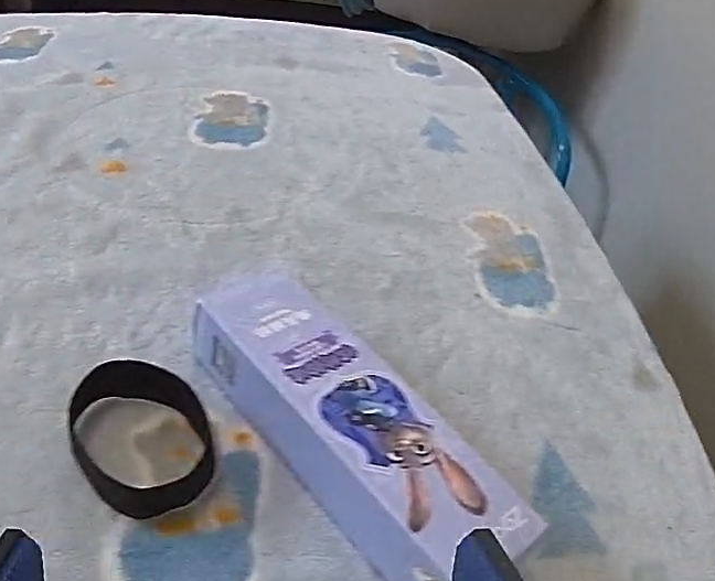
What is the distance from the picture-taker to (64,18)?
1.848 feet

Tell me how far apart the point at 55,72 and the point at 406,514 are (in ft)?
1.418

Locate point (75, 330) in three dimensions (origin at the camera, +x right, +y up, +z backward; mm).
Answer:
(-119, -15, -272)

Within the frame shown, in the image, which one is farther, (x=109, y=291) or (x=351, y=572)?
(x=109, y=291)

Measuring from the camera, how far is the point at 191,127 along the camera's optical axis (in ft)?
1.392

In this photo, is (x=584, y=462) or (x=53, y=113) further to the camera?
(x=53, y=113)

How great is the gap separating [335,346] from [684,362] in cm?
65.2

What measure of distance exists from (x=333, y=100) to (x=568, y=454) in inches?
12.66

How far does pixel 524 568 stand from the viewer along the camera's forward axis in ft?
0.749

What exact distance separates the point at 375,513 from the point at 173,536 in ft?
0.224

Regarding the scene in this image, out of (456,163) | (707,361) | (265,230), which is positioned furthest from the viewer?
(707,361)

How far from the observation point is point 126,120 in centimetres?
42.0

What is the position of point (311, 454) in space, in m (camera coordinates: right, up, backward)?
(-0.015, -0.055, -0.224)

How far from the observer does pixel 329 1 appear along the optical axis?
47.71 inches

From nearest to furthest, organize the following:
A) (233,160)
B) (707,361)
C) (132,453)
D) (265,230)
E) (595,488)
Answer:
1. (132,453)
2. (595,488)
3. (265,230)
4. (233,160)
5. (707,361)

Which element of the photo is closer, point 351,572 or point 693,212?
point 351,572

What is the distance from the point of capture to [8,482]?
0.209 m

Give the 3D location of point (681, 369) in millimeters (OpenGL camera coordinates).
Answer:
(399, -83, -761)

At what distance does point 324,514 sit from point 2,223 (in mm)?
225

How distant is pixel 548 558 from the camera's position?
234 millimetres

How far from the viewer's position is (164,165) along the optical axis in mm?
383

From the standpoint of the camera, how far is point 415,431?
0.227 metres

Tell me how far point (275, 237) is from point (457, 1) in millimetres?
720
